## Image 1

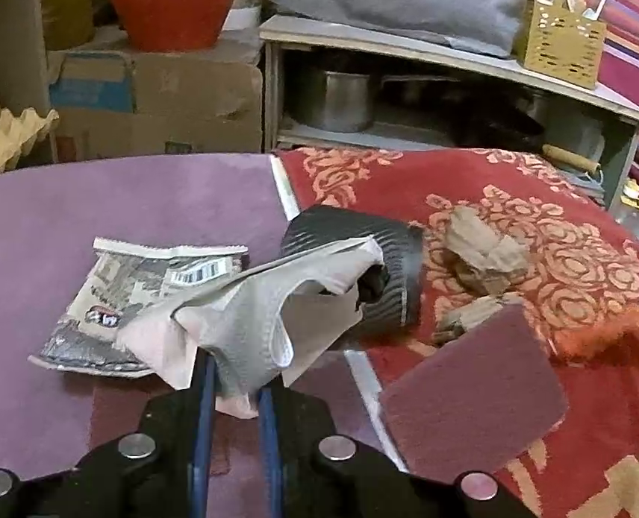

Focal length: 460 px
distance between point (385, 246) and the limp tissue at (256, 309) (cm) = 12.5
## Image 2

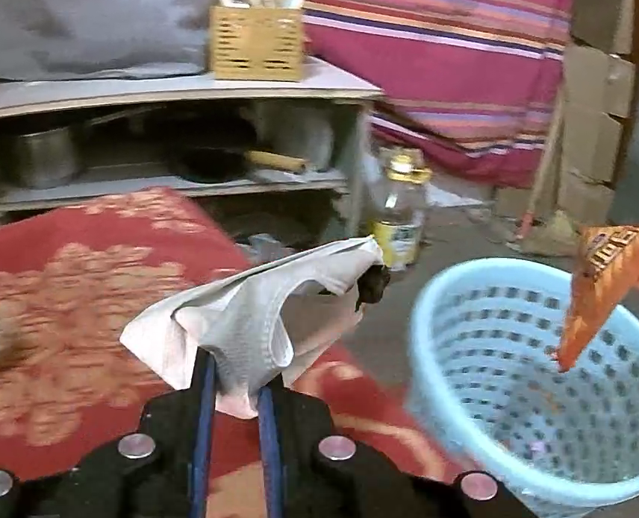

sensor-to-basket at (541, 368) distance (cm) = 44.3
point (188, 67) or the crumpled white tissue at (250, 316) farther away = point (188, 67)
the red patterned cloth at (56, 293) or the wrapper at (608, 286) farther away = red patterned cloth
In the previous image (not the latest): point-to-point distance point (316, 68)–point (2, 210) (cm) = 66.1
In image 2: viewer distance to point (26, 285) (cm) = 33.5
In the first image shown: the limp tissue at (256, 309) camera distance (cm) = 11.4
